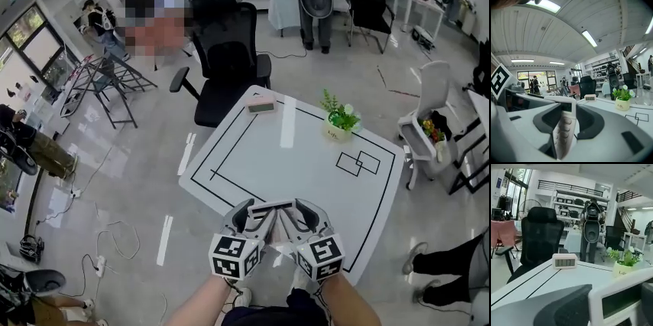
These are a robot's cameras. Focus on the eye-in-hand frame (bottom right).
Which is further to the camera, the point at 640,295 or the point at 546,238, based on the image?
the point at 546,238

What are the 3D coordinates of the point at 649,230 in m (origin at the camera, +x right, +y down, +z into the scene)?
(3.497, -0.661, 3.596)

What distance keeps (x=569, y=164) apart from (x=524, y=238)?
3079 millimetres

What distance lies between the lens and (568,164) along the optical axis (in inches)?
116.95

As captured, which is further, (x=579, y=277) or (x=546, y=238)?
(x=546, y=238)

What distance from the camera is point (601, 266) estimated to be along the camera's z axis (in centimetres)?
63.0

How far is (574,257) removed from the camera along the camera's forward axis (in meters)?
0.593

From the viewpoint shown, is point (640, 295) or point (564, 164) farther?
point (564, 164)

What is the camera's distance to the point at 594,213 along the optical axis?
194.4 cm

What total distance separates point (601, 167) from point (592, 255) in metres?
2.843

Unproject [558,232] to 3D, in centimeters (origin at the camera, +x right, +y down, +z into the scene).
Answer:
(-16.5, -14.6, 127.9)

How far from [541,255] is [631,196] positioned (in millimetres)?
5166

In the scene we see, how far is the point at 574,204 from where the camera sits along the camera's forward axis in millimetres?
3171

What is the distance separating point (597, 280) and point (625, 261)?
18.0 cm

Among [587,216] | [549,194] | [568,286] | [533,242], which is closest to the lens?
[568,286]

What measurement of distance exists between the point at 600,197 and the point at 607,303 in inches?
136.32

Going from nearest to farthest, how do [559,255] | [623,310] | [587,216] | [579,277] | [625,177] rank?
[623,310] < [579,277] < [559,255] < [587,216] < [625,177]

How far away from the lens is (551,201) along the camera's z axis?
3.129 metres

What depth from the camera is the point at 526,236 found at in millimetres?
1225

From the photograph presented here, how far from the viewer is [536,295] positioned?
1.264ft

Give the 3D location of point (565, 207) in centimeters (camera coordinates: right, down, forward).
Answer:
(-25.6, -123.7, 333.9)

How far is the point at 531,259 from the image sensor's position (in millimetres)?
1285

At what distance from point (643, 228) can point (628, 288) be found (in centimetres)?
550.5
